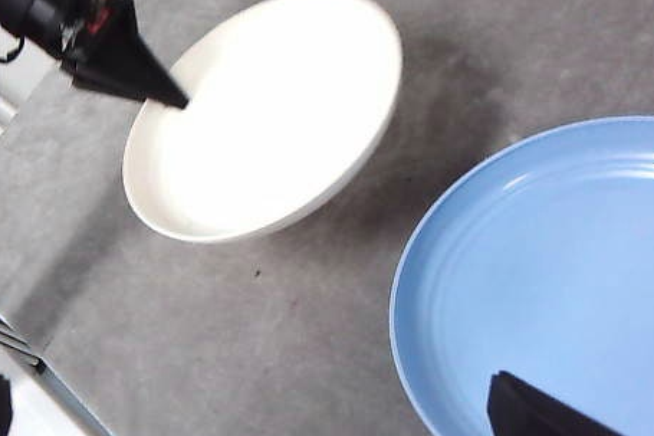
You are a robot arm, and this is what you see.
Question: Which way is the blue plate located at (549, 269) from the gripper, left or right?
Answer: right

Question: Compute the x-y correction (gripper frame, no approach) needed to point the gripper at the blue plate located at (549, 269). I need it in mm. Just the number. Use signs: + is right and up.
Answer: 153, -64

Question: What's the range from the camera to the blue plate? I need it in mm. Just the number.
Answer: 334

